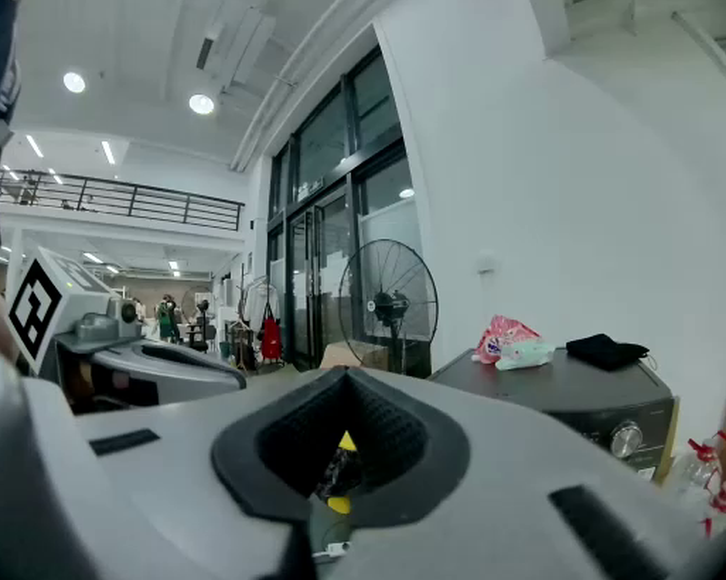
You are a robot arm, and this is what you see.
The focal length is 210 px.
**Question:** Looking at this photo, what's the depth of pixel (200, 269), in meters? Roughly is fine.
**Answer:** 4.80

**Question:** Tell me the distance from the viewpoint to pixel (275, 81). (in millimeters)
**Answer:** 2501

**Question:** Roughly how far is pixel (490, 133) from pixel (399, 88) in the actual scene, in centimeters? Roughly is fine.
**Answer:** 109

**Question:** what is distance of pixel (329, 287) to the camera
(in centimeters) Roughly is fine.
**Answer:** 278

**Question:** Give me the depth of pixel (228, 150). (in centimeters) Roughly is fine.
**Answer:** 403

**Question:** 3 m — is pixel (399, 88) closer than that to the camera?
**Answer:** Yes

